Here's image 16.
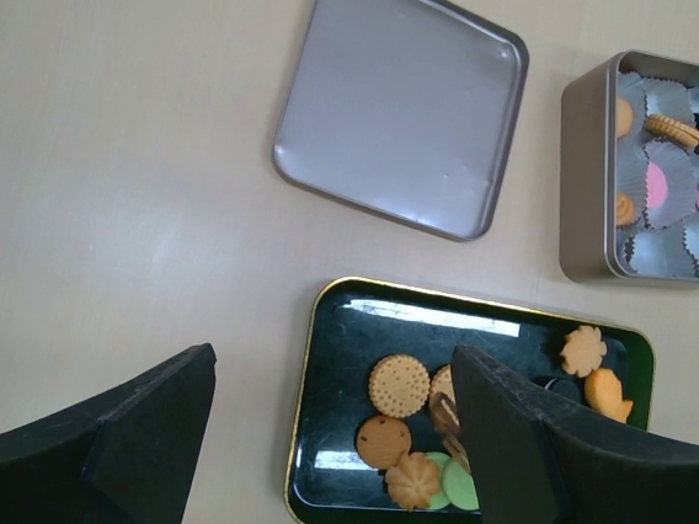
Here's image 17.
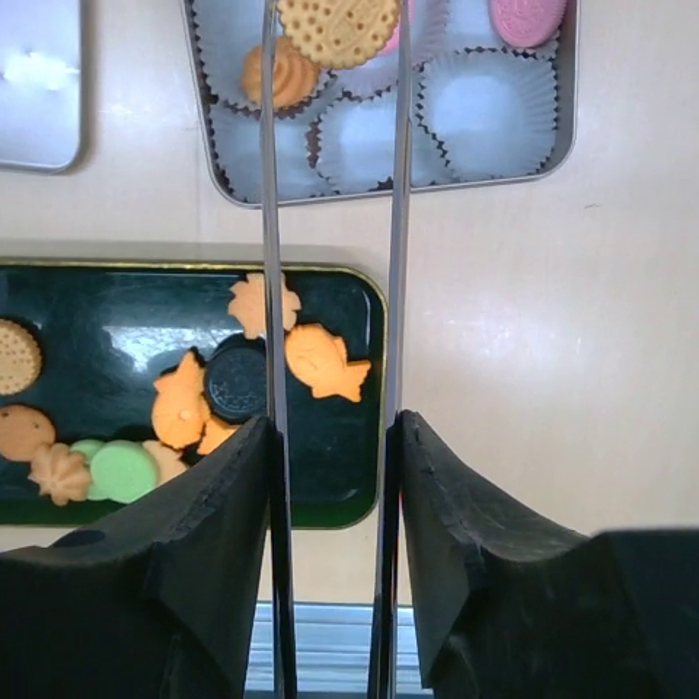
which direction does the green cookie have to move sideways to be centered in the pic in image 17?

right

